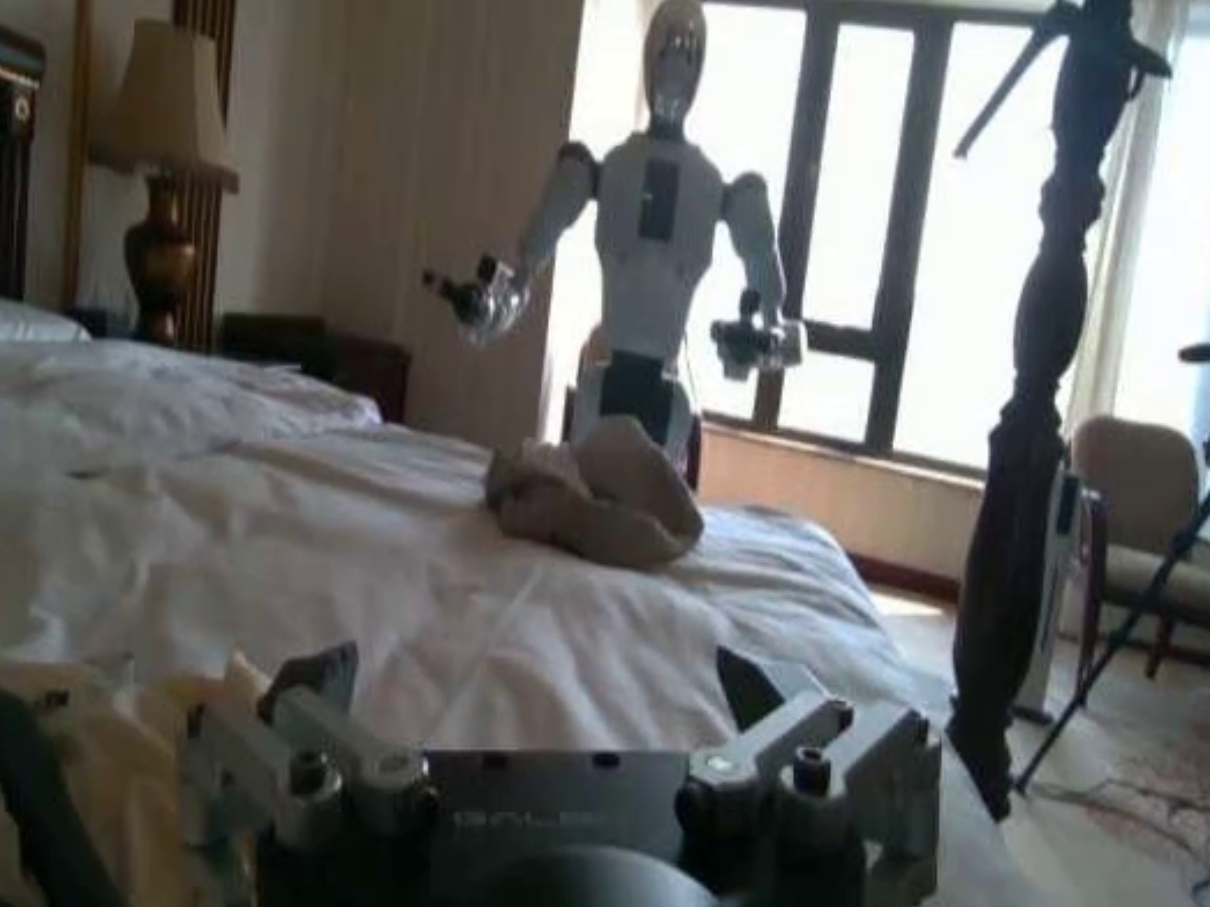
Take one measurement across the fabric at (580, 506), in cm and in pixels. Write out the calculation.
Actual size ≈ 29.4 cm
Endpoints: (502, 529), (680, 477)
Size in pixels = sqrt((680 - 502)^2 + (529 - 477)^2) = 185 px
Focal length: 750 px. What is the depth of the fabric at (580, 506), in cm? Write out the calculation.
Distance = focal length * actual size / size in pixels = 750 * 29.4 / 185 = 119.2 cm
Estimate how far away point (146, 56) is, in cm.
218.1
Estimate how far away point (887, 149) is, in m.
4.20
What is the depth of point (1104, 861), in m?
1.90
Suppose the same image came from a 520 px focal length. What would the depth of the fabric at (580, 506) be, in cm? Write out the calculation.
Distance = focal length * actual size / size in pixels = 520 * 29.4 / 185 = 82.6 cm
